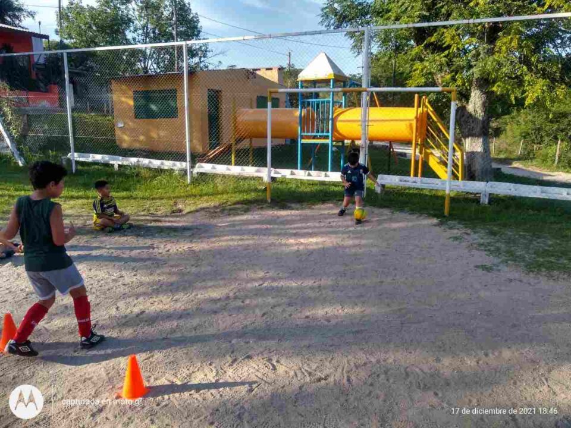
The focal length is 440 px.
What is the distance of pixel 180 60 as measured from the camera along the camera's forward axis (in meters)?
23.2

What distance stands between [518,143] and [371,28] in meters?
24.0

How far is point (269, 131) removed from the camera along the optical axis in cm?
830

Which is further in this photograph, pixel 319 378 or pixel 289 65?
pixel 289 65

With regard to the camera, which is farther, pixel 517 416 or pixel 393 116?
pixel 393 116

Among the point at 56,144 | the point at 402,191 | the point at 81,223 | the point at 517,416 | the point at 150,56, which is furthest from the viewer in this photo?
the point at 150,56

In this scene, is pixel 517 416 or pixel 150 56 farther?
pixel 150 56

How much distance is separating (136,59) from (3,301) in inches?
715

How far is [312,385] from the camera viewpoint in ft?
9.43

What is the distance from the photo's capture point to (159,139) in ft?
54.5

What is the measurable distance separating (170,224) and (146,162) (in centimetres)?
419

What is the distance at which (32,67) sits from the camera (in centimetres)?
1686

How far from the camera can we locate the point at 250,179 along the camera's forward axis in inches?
419

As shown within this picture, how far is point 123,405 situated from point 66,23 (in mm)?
34519

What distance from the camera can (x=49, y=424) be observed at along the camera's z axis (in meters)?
2.58

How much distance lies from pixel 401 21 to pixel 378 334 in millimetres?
8273

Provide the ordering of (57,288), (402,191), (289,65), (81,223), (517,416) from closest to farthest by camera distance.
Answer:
1. (517,416)
2. (57,288)
3. (81,223)
4. (402,191)
5. (289,65)

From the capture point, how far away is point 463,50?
29.1ft

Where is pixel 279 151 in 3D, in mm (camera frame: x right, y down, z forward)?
(-261, -2600, 18516)

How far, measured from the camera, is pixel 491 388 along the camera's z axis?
2820mm

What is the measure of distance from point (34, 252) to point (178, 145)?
13.6 meters

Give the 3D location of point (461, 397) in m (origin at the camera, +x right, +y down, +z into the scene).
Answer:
(1.09, 1.13, 2.73)

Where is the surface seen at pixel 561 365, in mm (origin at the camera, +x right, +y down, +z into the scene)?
(1915, 1053, 3068)
